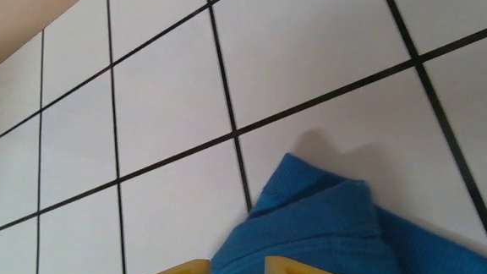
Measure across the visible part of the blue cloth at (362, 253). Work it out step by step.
True size: about 10.9 cm
Edge pixels: (217, 253), (473, 253)
Size in the image = 473 - 217 = 256 px
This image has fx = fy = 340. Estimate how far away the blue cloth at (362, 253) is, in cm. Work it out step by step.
Distance from the camera = focal length * true size / size in the image = 340 * 10.9 / 256 = 14.5 cm
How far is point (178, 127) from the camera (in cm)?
22.3
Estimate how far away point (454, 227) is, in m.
0.134
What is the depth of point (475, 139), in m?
0.136
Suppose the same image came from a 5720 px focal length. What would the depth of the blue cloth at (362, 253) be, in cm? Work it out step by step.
Distance from the camera = focal length * true size / size in the image = 5720 * 10.9 / 256 = 243.5 cm
